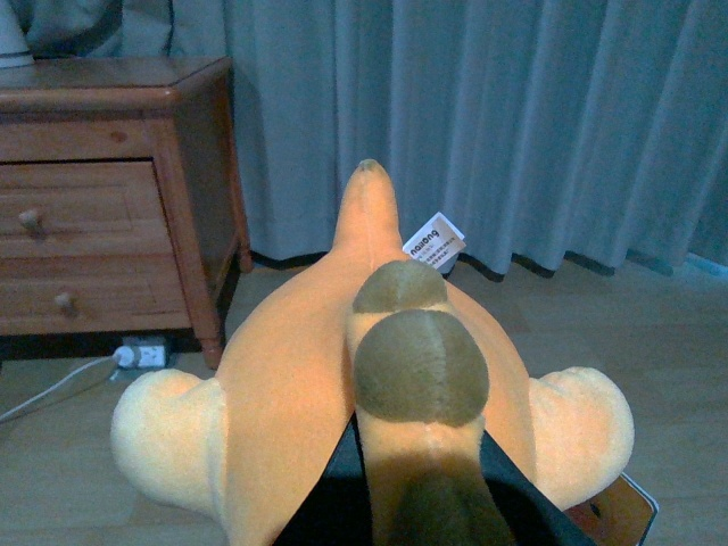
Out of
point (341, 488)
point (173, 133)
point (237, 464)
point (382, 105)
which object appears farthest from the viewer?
point (382, 105)

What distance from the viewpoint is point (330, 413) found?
0.357ft

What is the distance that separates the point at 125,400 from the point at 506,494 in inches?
5.26

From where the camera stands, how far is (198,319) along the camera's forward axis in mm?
780

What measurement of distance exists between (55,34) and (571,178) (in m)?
1.088

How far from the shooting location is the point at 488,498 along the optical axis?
65 mm

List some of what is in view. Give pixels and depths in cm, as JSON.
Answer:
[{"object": "plush toy", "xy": [297, 377], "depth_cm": 12.4}]

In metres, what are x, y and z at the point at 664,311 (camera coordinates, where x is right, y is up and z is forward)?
(0.665, -0.075, 0.991)

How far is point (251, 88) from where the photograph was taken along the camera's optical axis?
937mm

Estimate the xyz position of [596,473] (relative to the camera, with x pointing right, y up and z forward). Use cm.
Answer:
(7.4, -6.3, 14.3)

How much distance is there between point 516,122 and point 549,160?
15.0 centimetres

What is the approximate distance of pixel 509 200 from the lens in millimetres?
1047

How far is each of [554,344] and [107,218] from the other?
83.5cm

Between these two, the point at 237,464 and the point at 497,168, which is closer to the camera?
the point at 237,464

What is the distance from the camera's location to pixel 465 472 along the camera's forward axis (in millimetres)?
65

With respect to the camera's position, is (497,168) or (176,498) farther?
(497,168)

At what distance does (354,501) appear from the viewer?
0.218 feet

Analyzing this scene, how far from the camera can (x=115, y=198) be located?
662 mm
